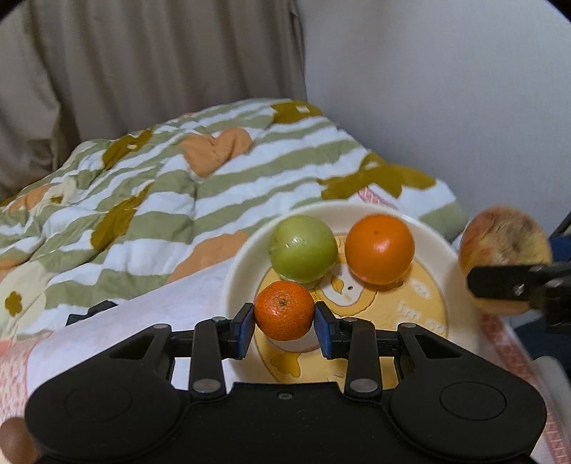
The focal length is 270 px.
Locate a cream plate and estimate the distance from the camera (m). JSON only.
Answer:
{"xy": [433, 246], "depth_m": 0.215}

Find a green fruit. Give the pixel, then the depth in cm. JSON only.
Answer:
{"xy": [303, 247], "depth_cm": 19.7}

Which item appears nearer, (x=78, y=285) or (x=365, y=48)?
(x=78, y=285)

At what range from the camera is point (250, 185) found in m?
0.634

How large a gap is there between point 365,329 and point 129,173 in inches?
32.57

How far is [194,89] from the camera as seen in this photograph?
102.4 cm

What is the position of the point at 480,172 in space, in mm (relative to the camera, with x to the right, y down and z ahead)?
(496, -195, 524)

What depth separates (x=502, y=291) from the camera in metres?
0.094

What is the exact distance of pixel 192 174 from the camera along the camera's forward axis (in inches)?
25.13

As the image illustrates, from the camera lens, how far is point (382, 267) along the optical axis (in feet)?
0.643

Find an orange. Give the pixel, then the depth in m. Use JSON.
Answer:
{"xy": [379, 248], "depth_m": 0.195}

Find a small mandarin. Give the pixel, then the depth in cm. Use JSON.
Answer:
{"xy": [284, 309], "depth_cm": 13.6}

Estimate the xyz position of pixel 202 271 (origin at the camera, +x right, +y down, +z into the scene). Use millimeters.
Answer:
(-87, 24, 273)

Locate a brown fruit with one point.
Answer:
[14, 439]

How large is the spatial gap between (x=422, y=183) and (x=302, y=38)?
37.30 inches

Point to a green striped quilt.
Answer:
[142,199]

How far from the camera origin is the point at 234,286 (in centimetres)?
19.8

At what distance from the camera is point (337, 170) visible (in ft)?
2.076

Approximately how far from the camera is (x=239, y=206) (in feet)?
1.892

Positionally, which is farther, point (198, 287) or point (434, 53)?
point (434, 53)

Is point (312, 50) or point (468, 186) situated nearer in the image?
point (468, 186)

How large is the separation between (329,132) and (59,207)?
0.857 meters

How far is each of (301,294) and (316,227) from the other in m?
0.074
